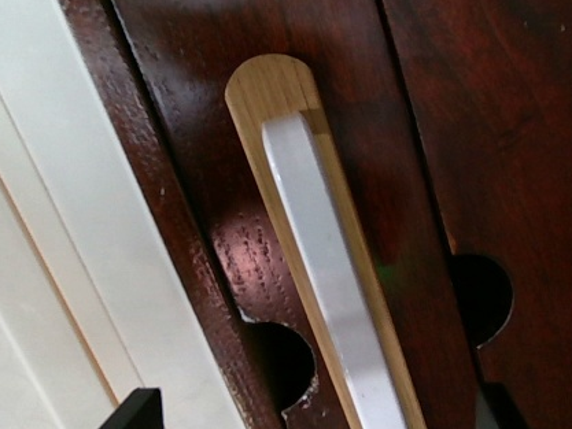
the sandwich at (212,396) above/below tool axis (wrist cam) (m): No sandwich visible.
